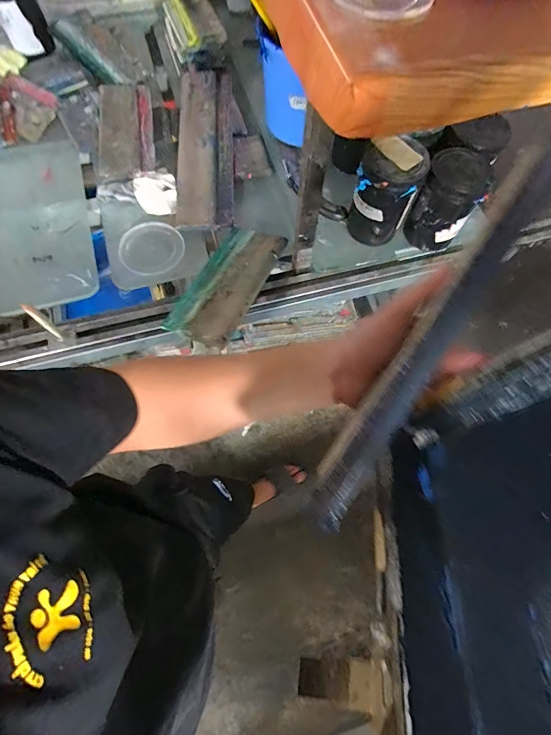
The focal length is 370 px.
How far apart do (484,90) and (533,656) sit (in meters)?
0.495

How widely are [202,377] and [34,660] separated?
0.216 meters

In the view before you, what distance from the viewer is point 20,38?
3.359 ft

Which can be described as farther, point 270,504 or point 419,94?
point 270,504

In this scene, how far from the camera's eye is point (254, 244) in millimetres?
769

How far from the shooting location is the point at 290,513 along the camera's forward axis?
142.6 cm

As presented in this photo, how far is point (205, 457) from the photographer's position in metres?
1.488

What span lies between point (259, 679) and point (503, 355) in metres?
1.373

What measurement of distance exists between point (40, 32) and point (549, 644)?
5.150 feet

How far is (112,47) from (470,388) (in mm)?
1303

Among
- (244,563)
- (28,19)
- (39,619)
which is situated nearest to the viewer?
(39,619)

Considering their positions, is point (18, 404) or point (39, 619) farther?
point (18, 404)

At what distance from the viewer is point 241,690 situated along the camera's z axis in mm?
1197

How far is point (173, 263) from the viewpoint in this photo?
0.769m

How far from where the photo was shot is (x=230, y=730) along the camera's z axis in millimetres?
1144

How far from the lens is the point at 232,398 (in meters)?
0.346

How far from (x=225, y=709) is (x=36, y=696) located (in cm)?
134.5

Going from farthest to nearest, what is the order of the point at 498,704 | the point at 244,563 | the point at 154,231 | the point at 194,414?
1. the point at 244,563
2. the point at 154,231
3. the point at 194,414
4. the point at 498,704

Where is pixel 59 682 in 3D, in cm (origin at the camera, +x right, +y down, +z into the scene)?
(-11.4, 16.7, 19.7)

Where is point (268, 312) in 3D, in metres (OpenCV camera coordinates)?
(-0.015, -0.109, 0.740)

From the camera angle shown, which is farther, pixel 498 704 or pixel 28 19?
pixel 28 19

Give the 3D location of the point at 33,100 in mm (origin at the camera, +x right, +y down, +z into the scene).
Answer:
(-558, -616, 860)

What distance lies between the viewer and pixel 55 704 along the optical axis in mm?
192
